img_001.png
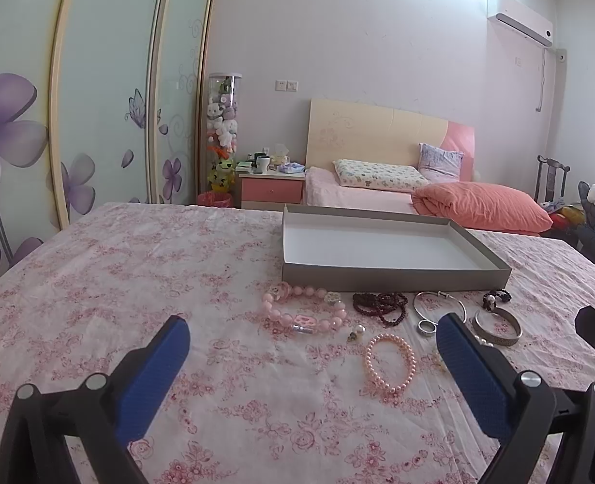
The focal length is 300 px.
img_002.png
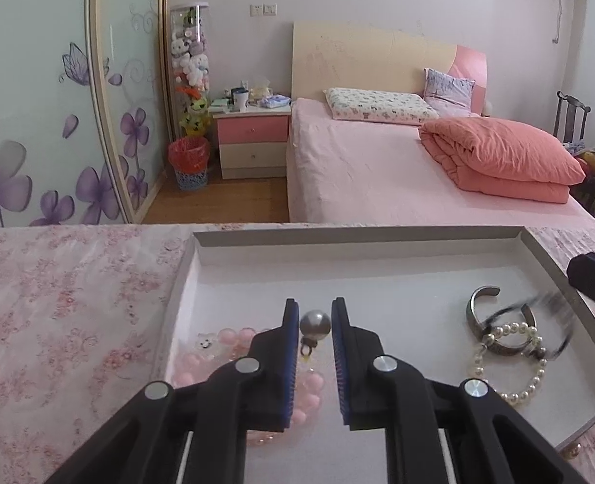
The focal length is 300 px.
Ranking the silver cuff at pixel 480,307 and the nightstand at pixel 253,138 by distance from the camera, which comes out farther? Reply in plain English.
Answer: The nightstand is further away.
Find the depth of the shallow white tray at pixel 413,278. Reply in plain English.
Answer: I'd estimate 0.2 m.
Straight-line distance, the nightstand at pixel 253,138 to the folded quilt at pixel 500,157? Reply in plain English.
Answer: The distance is about 1.3 m.
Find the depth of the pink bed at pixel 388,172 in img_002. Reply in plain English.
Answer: Maybe 1.1 m.
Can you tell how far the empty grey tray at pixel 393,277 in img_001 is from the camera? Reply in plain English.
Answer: It's about 0.3 m away.
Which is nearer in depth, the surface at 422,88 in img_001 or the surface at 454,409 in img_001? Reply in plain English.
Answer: The surface at 454,409 in img_001 is closer to the camera.
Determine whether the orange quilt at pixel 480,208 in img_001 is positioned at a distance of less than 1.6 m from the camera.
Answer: Yes.
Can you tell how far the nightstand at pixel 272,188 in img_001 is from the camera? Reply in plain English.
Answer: It's about 2.1 m away.
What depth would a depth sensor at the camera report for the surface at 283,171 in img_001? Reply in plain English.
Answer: The surface at 283,171 in img_001 sits about 2.1 m away.
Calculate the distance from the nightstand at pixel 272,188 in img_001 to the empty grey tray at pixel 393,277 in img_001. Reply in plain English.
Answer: I get 1.8 m.
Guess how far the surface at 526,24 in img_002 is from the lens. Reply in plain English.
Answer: It's roughly 1.4 m from the lens.
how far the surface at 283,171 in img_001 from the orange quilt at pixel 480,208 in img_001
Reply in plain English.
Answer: Around 1.3 m.
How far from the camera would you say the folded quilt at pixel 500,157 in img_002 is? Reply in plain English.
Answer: It's 0.9 m away.
